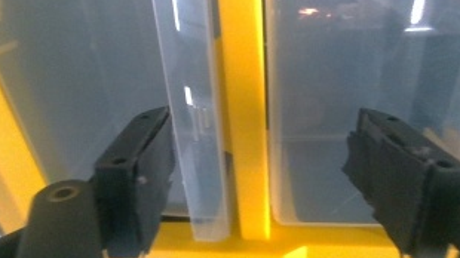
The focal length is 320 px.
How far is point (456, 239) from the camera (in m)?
0.068
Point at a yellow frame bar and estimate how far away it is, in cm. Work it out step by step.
Location: (239, 85)
Edges: (225, 89), (265, 87)
Size in pixels = sqrt((265 - 225)**2 + (89 - 87)**2) = 40 px
Physical size ~ 1.2 cm
Distance = focal length * physical size / size in pixels = 320 * 1.2 / 40 = 9.6 cm
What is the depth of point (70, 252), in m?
0.051
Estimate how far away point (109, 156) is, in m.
0.072
